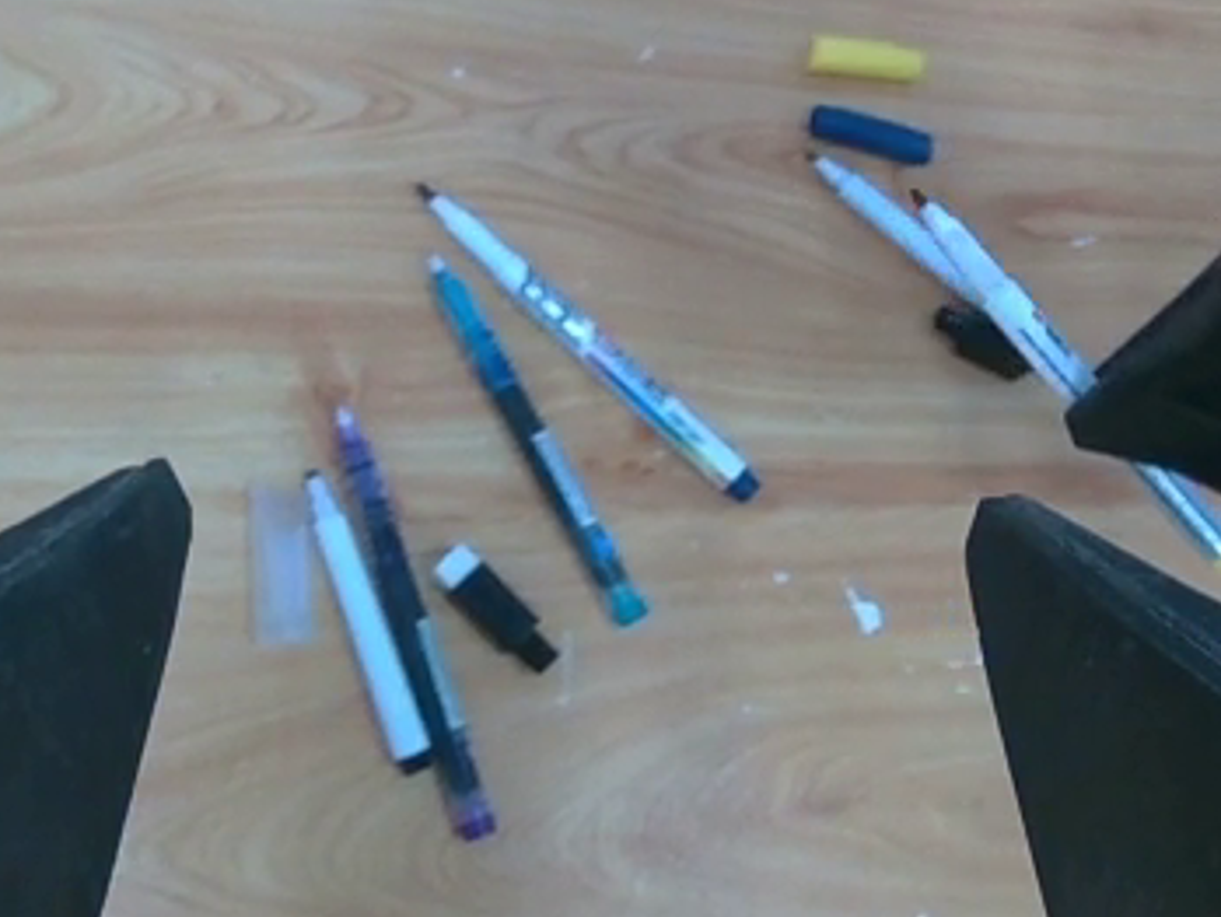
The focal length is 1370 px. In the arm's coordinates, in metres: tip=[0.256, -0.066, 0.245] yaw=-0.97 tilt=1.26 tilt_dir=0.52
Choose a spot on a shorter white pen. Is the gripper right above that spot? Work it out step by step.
Shorter white pen: at (334, 537)
Spot straight below the gripper: (350, 722)
Gap right in the image ≈ -0.009 m
Gap up in the image ≈ 0.047 m
Image right, in the arm's axes = (cos(yaw), sin(yaw)) = (cos(-0.97), sin(-0.97)) = (0.565, -0.825)
Image up, in the arm's axes = (-sin(yaw), cos(yaw)) = (0.825, 0.565)
Move = gap right * image right + gap up * image up = -0.009 * (0.565, -0.825) + 0.047 * (0.825, 0.565) = (0.034, 0.034) m
Target = tip + move = (0.256, -0.066) + (0.034, 0.034) = (0.290, -0.032) m
Distance to move = sqrt(0.034^2 + 0.034^2) = 0.048 m
Lined up (within 0.02 m)? 0.048 >= 0.02, so no
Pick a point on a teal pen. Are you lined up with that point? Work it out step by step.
Teal pen: at (551, 470)
Spot straight below the gripper: (350, 722)
Gap right in the image ≈ 0.050 m
Gap up in the image ≈ 0.071 m
Image right, in the arm's axes = (cos(yaw), sin(yaw)) = (cos(-0.97), sin(-0.97)) = (0.565, -0.825)
Image up, in the arm's axes = (-sin(yaw), cos(yaw)) = (0.825, 0.565)
Move = gap right * image right + gap up * image up = 0.050 * (0.565, -0.825) + 0.071 * (0.825, 0.565) = (0.087, -0.001) m
Target = tip + move = (0.256, -0.066) + (0.087, -0.001) = (0.343, -0.067) m
Distance to move = sqrt(0.087^2 + (-0.001)^2) = 0.087 m
Lined up (within 0.02 m)? 0.087 >= 0.02, so no
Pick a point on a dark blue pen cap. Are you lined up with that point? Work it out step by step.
Dark blue pen cap: at (848, 127)
Spot straight below the gripper: (350, 722)
Gap right in the image ≈ 0.145 m
Gap up in the image ≈ 0.197 m
Image right, in the arm's axes = (cos(yaw), sin(yaw)) = (cos(-0.97), sin(-0.97)) = (0.565, -0.825)
Image up, in the arm's axes = (-sin(yaw), cos(yaw)) = (0.825, 0.565)
Move = gap right * image right + gap up * image up = 0.145 * (0.565, -0.825) + 0.197 * (0.825, 0.565) = (0.244, -0.008) m
Target = tip + move = (0.256, -0.066) + (0.244, -0.008) = (0.500, -0.074) m
Distance to move = sqrt(0.244^2 + (-0.008)^2) = 0.244 m
Lined up (within 0.02 m)? 0.244 >= 0.02, so no
